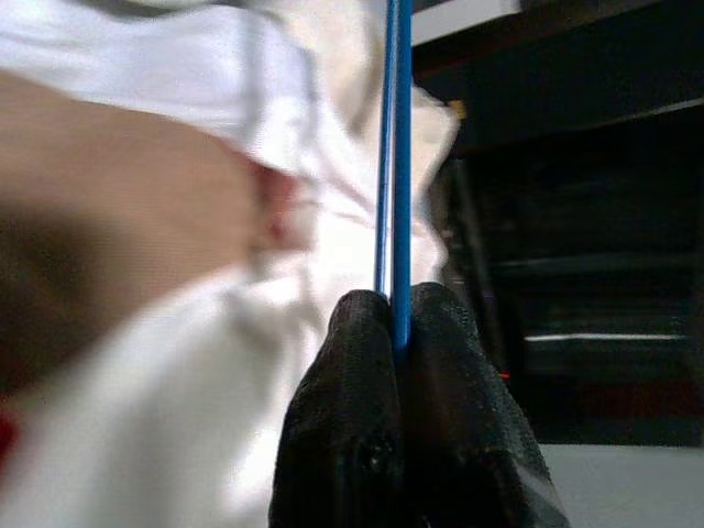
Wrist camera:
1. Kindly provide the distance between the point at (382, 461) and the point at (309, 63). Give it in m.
about 0.21 meters
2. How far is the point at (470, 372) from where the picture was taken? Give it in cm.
about 7 centimeters
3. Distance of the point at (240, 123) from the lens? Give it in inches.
about 7 inches
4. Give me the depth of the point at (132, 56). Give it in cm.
about 14 centimeters
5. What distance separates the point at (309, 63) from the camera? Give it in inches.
about 9 inches
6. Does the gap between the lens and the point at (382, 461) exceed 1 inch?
yep
